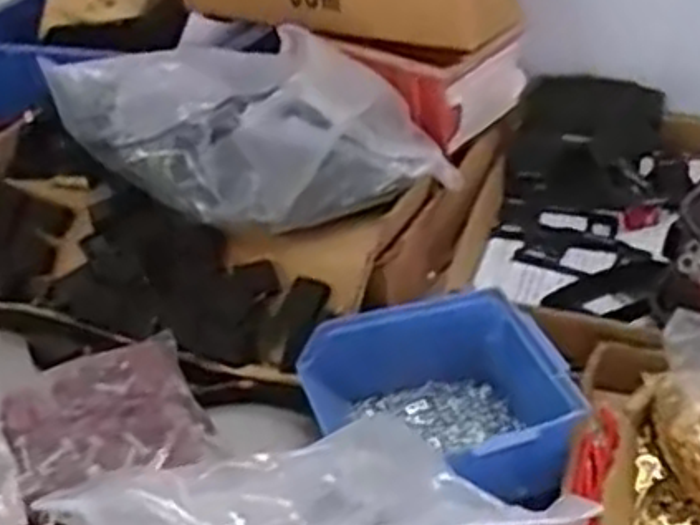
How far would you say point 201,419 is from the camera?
22.27 inches

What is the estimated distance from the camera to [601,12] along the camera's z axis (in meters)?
1.042

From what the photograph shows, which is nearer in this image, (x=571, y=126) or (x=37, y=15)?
(x=571, y=126)

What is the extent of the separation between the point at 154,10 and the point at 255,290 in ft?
1.261

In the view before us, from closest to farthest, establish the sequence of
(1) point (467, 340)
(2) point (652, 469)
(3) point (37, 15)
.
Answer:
(2) point (652, 469), (1) point (467, 340), (3) point (37, 15)

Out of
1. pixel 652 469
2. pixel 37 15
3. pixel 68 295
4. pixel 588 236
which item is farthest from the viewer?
pixel 37 15

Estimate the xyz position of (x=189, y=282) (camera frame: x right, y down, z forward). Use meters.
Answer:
(-0.108, 0.014, 0.665)

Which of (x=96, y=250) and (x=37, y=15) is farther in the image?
(x=37, y=15)

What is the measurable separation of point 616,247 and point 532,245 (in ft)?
0.216

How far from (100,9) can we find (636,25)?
1.755 ft

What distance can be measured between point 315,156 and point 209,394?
0.538ft

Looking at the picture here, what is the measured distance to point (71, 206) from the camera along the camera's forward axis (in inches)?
29.05

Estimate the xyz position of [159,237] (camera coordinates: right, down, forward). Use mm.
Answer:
(-130, -16, 676)

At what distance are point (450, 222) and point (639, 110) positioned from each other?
0.732ft

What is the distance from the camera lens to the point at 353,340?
59.3 centimetres

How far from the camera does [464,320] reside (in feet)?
1.988

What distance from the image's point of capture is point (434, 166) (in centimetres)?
70.5

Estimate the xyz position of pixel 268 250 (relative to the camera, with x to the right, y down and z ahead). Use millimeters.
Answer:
(-54, -7, 658)

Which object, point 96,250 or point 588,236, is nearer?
point 96,250

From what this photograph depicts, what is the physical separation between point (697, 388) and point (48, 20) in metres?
0.663

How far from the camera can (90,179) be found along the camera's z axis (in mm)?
738

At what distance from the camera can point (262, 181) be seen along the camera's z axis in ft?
2.148

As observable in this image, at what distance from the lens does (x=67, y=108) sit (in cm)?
67.3
